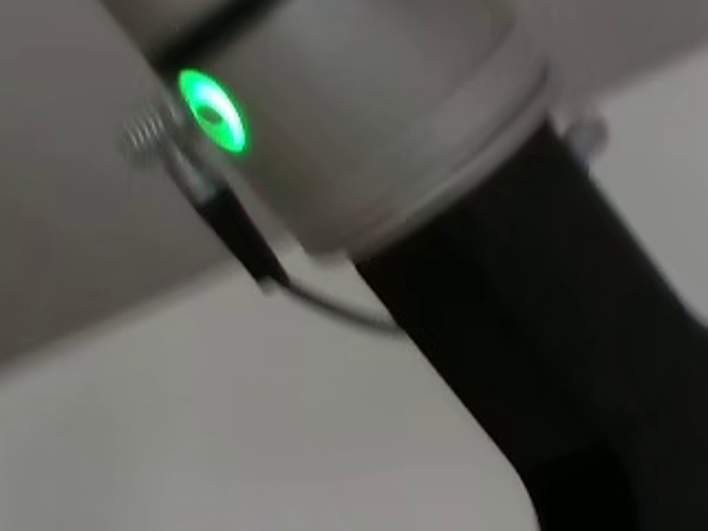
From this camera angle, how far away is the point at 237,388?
0.595 m

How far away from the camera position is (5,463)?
1.990 ft

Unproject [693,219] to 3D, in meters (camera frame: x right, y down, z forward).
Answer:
(0.149, -0.020, 0.588)

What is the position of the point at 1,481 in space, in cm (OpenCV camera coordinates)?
(-15.8, 9.7, 59.6)

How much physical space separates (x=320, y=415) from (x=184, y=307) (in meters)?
0.138

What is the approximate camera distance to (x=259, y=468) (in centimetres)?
54.3

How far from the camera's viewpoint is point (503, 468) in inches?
19.51

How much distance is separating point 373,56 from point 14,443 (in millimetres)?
423

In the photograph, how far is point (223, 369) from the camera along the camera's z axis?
612 millimetres

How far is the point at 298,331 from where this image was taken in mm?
616

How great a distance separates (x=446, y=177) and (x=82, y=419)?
404mm

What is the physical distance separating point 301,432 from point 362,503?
58 mm

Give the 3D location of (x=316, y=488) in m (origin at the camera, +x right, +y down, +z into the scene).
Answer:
(-0.015, 0.088, 0.521)

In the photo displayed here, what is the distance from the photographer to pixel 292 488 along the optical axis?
0.526 metres

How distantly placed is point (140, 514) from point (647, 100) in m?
0.333

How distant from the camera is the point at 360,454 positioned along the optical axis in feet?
1.735

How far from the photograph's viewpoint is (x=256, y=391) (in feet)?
1.930
